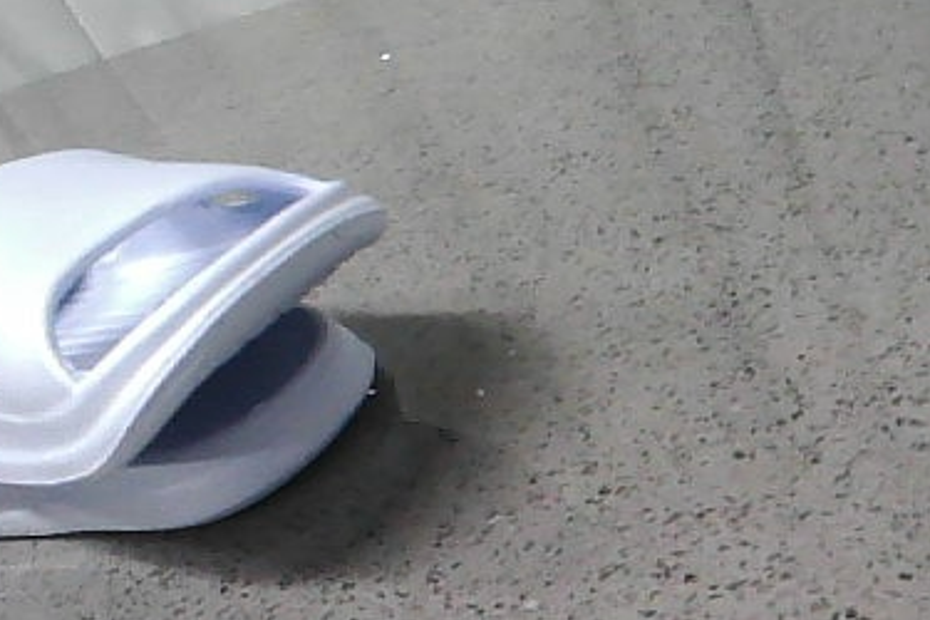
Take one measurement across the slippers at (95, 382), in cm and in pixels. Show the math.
Physical size: about 9.9 cm
Edges: (95, 152), (95, 529)
Size in pixels = 529 - 152 = 377 px
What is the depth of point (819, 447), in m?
0.26
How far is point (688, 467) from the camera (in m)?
0.27
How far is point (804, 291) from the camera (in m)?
0.30
